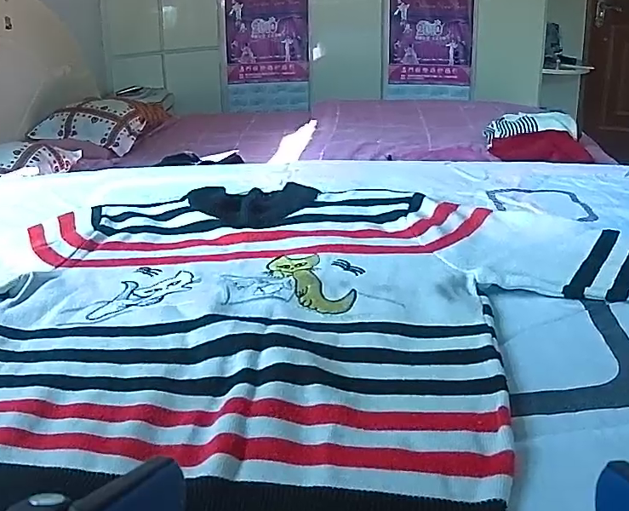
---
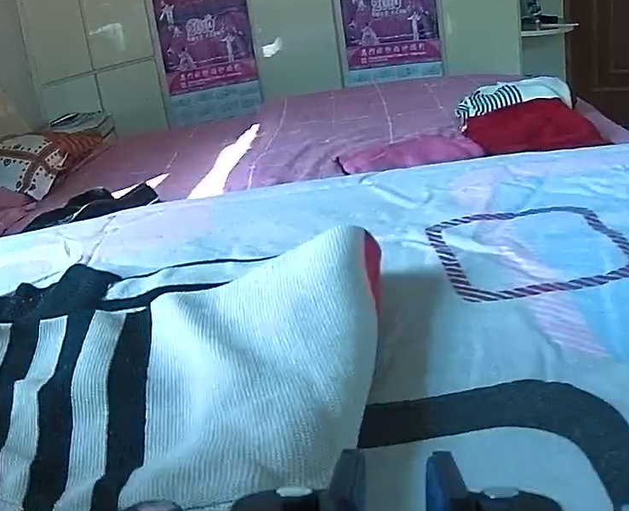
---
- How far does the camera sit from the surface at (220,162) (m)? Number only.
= 1.65
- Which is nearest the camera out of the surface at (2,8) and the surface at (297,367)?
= surface at (297,367)
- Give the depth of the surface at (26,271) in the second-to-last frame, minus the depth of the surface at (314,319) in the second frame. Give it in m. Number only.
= 0.33
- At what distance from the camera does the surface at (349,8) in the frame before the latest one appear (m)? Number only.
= 2.77
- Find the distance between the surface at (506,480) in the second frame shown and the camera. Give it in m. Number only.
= 0.22
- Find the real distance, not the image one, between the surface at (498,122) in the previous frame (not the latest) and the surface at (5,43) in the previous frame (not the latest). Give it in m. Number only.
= 1.65
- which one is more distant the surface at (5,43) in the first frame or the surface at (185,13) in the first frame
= surface at (185,13) in the first frame
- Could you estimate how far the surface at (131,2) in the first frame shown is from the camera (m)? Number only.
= 2.78
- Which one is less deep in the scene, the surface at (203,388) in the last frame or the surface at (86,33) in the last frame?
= surface at (203,388) in the last frame
